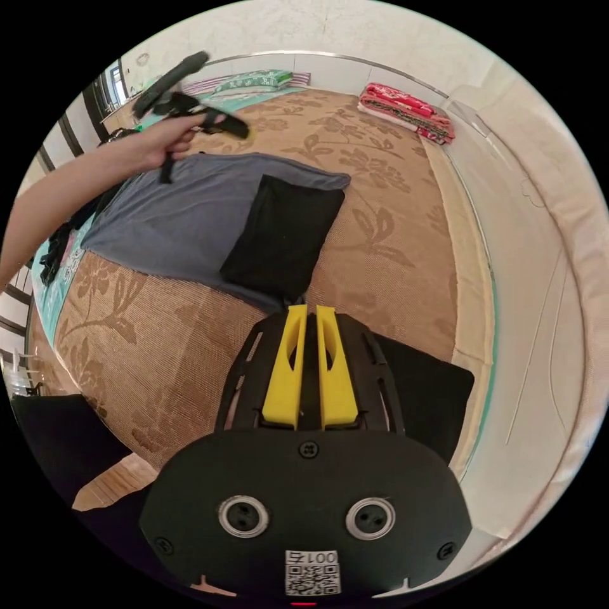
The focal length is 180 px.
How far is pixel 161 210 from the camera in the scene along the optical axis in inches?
10.86

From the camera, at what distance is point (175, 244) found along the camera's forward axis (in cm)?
25.4

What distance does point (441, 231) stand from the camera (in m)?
0.31

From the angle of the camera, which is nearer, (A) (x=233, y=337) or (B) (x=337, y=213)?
(A) (x=233, y=337)

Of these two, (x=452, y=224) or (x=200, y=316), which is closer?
(x=200, y=316)

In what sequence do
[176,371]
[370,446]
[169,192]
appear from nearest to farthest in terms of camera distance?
[370,446] < [176,371] < [169,192]

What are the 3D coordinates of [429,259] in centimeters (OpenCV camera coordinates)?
(23.5, -9.6, 28.6)

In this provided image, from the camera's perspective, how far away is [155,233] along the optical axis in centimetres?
25.8

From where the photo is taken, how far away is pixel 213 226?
0.27 metres

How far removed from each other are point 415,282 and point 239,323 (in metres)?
0.29

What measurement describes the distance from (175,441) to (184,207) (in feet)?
1.39

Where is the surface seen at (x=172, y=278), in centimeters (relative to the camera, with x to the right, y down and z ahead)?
(-22.1, -5.1, 24.1)

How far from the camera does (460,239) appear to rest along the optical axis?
1.039 ft

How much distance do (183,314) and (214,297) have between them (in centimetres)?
5.6

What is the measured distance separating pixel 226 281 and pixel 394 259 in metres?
0.28

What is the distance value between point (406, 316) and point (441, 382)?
0.12 m

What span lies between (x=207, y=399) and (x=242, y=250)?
22.8 centimetres

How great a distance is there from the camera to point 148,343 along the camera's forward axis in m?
0.21

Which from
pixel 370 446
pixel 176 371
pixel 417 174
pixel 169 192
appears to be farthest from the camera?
pixel 417 174

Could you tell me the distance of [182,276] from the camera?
0.795 feet

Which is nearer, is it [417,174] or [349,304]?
[349,304]

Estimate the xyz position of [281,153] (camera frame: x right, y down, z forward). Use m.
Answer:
(-0.063, -0.399, 0.347)

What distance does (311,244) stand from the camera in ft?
0.90
